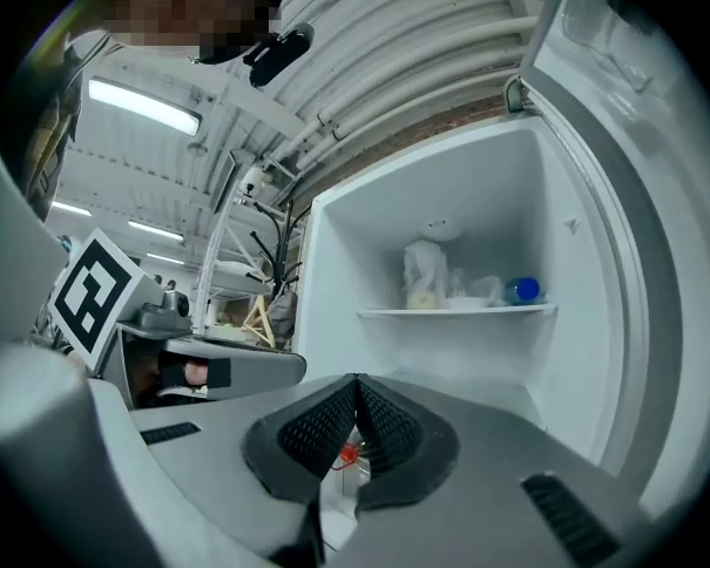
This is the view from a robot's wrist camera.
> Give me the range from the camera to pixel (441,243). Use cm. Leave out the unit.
44.2
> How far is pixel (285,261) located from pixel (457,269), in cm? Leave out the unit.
67.9
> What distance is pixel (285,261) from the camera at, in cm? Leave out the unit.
76.9
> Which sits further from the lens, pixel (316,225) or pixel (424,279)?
pixel (424,279)
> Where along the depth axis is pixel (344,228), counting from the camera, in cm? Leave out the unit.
42.8
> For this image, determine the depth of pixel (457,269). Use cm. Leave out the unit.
38.5
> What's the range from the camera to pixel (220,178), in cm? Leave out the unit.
159.8
